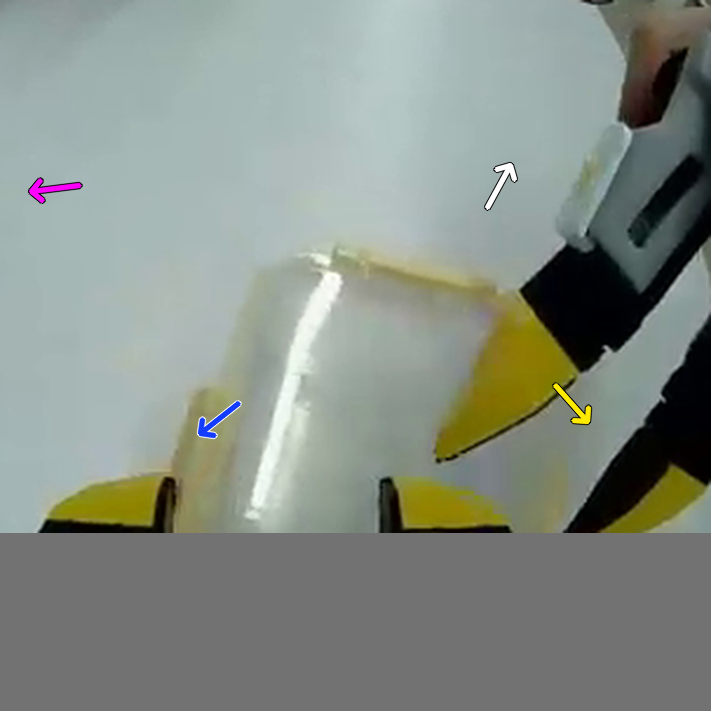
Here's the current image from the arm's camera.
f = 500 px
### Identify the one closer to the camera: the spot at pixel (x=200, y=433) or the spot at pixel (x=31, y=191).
the spot at pixel (x=200, y=433)

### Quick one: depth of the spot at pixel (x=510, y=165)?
13.0 inches

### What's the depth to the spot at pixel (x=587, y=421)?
9.4 inches

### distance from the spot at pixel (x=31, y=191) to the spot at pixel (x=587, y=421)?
13.1 inches

